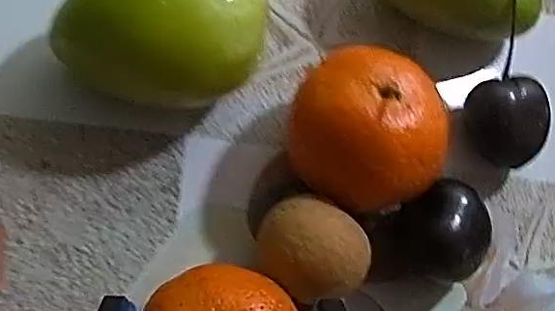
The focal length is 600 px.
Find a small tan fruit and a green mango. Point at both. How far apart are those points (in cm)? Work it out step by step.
Small tan fruit: at (314, 250), depth ≈ 12.7 cm
Green mango: at (159, 28), depth ≈ 12.7 cm
Gap in the image plane ≈ 5.9 cm
Depth gap = 12.7 - 12.7 = 0.0 cm
Straight-line distance = √(gap in the image plane² + depth gap²) = √(5.9² + 0.0²) = 5.9 cm
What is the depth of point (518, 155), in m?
0.147
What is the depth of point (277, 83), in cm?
16.1
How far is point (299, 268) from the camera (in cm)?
12.8
